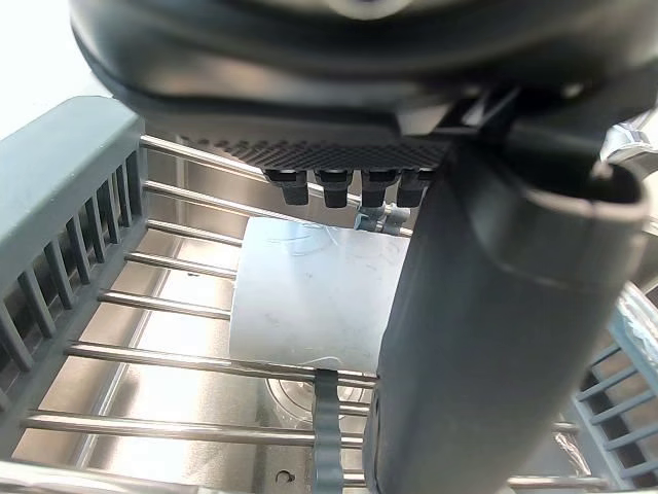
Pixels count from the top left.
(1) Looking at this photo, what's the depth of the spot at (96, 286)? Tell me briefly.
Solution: Roughly 16.4 cm.
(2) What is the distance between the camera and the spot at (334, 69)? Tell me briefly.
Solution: About 4.1 cm from the camera.
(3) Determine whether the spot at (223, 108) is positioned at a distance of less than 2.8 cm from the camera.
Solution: nope
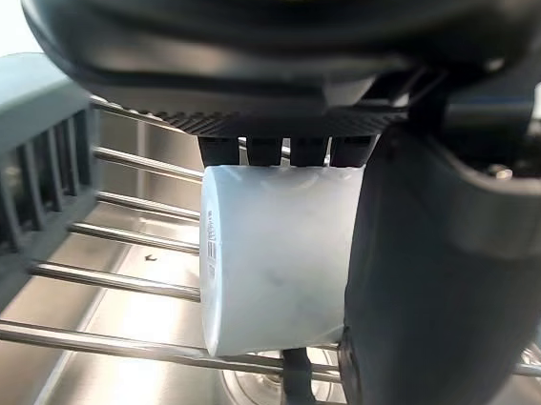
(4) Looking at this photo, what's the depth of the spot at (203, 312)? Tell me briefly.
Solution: Roughly 11.0 cm.
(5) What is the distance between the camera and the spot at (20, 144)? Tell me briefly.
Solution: About 12.3 cm from the camera.
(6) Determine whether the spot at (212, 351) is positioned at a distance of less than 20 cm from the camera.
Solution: yep
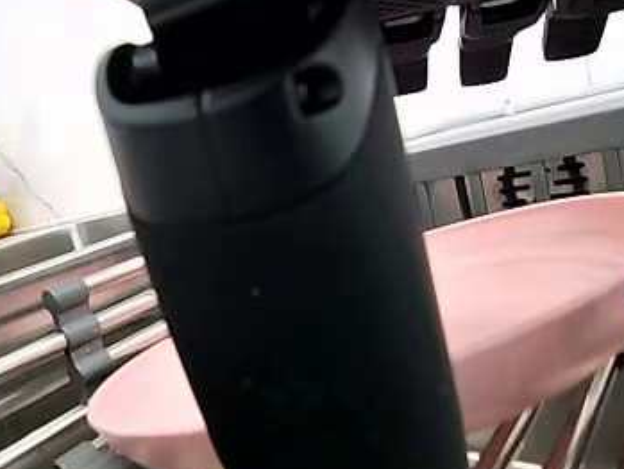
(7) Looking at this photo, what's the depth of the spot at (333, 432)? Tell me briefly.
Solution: Roughly 5.8 cm.
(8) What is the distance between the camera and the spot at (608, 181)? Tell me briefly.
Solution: About 29.9 cm from the camera.
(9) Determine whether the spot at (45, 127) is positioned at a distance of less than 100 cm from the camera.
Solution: yep
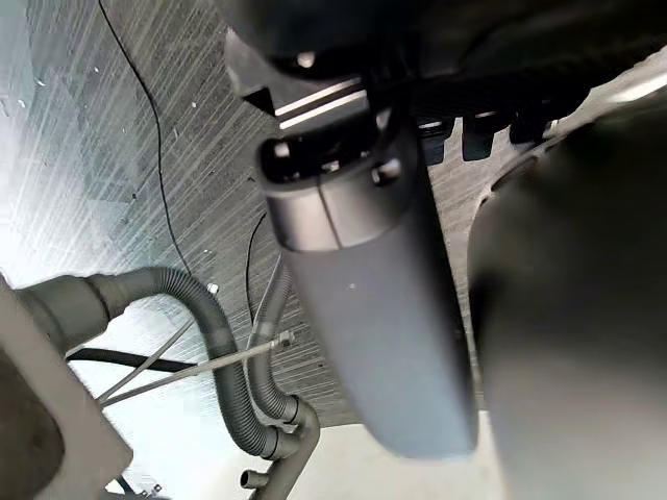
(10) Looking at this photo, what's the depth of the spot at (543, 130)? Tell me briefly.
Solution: Roughly 11.7 cm.
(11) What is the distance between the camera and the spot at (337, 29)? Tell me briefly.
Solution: About 3.9 cm from the camera.
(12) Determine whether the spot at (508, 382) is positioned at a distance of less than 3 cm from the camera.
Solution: nope
